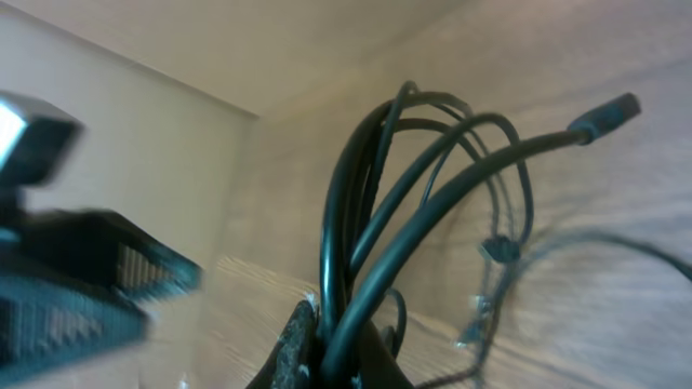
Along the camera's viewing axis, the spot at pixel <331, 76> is 663 millimetres out.
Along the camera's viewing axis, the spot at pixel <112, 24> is 652 millimetres out.
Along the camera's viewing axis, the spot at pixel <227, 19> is 566 millimetres out.
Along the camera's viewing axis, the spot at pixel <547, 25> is 329 millimetres out.
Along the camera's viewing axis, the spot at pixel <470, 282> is 319 millimetres out.
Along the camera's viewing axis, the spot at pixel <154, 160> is 863 millimetres out.
